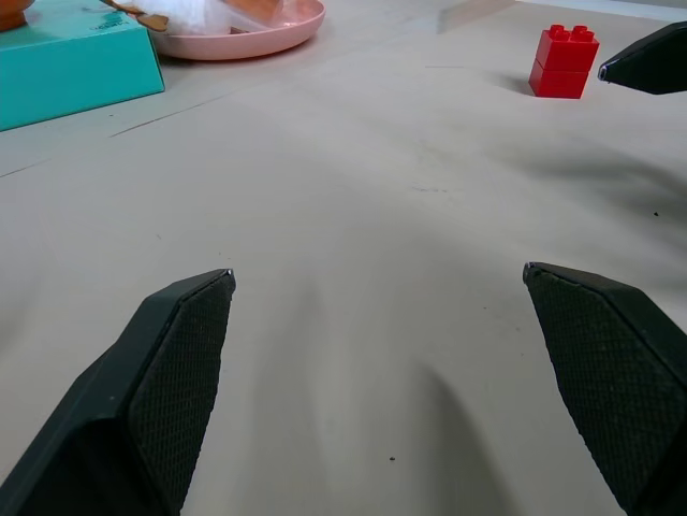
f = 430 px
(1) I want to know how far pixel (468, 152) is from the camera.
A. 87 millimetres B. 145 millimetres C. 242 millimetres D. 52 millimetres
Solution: C. 242 millimetres
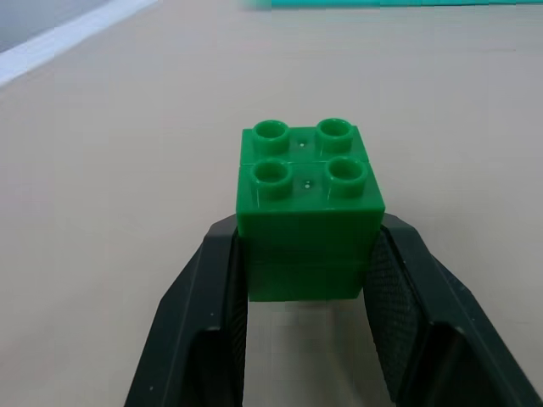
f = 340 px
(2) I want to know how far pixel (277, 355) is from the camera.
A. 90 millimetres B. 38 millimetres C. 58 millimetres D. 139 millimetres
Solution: A. 90 millimetres
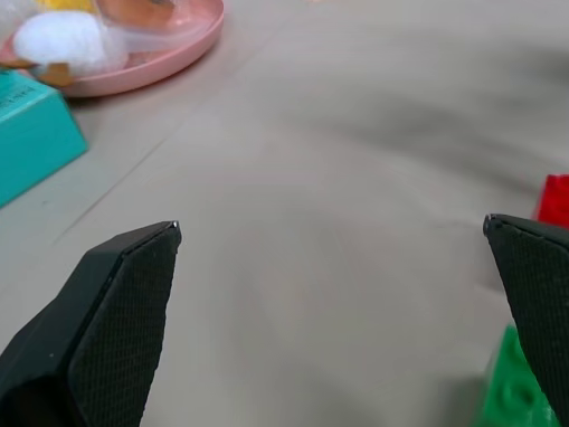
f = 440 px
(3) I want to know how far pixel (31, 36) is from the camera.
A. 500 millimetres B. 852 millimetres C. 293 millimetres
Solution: C. 293 millimetres
